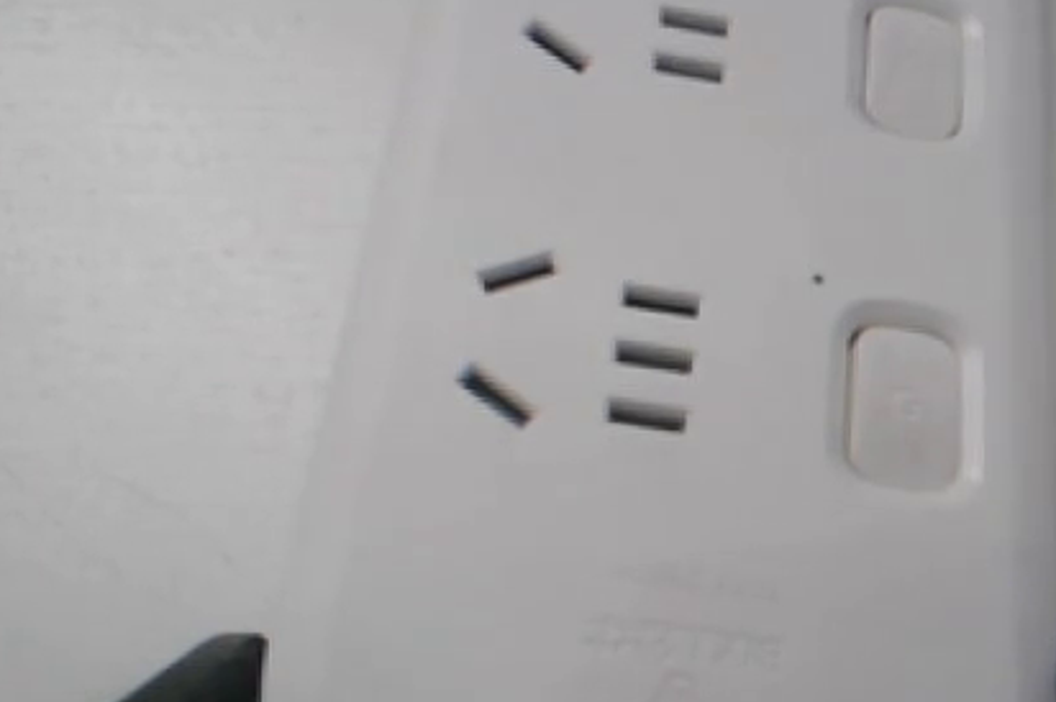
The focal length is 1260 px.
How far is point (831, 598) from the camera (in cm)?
10.2
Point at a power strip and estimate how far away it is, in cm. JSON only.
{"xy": [667, 631], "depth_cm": 9.8}
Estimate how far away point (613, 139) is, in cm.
11.6
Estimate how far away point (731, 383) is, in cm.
10.8
